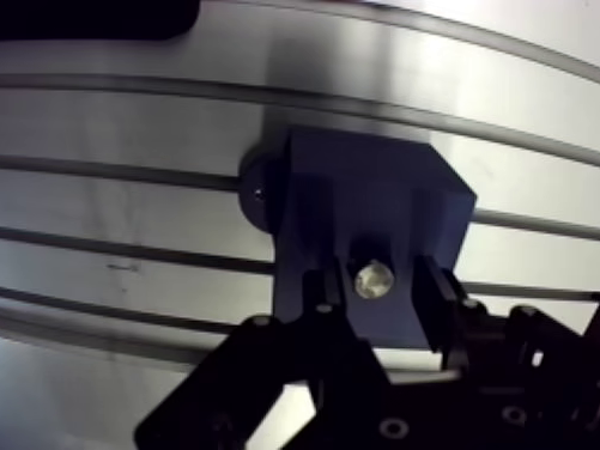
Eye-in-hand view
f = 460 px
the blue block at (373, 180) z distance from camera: 0.172 m
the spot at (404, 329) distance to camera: 0.199 m
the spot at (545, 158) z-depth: 0.239 m
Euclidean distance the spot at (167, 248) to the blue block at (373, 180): 0.140 m
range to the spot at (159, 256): 0.267 m
